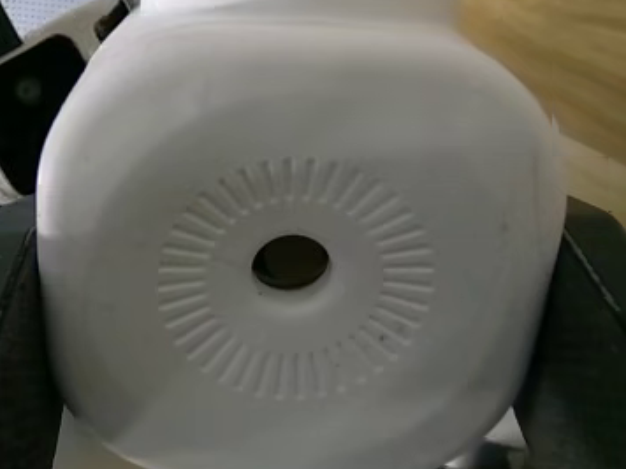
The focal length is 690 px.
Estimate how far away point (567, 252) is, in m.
0.075
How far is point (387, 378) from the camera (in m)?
0.079
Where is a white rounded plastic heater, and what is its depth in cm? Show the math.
Location: (303, 197)
Opposite edges: (43, 161), (558, 161)
Apparent size = 558 - 43 = 515 px
Real size ≈ 5.4 cm
Distance from the camera = focal length × real size / apparent size = 690 × 5.4 / 515 = 7.2 cm
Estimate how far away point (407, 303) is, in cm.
7.5
